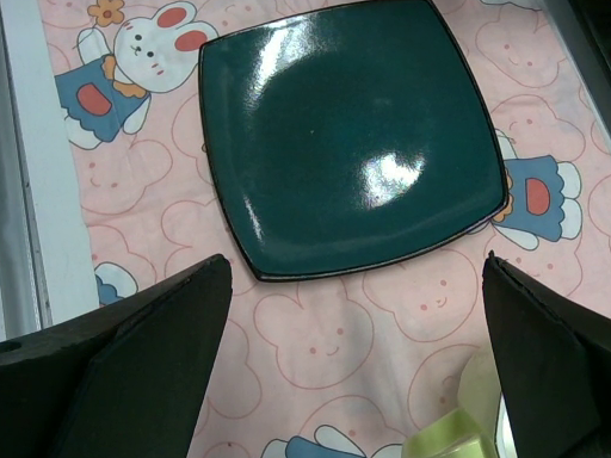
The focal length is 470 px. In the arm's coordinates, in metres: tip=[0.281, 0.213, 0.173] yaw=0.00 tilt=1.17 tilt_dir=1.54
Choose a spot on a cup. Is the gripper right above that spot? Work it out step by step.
Cup: pixel (467, 446)
Going straight down, the gripper lands at: (348, 310)
Offset right in the image ≈ 0.049 m
Offset up in the image ≈ -0.063 m
Image right, in the arm's axes = (cos(yaw), sin(yaw)) = (cos(0.00), sin(0.00)) = (1.000, 0.000)
Image up, in the arm's axes = (-sin(yaw), cos(yaw)) = (0.000, 1.000)
Move = offset right * image right + offset up * image up = 0.049 * (1.000, 0.000) + (-0.063) * (0.000, 1.000) = (0.049, -0.063) m
Goal = tip + move = (0.281, 0.213) + (0.049, -0.063) = (0.330, 0.150) m
Distance to move = sqrt(0.049^2 + (-0.063)^2) = 0.080 m
Lined up (within 0.02 m)? 0.080 >= 0.02, so no
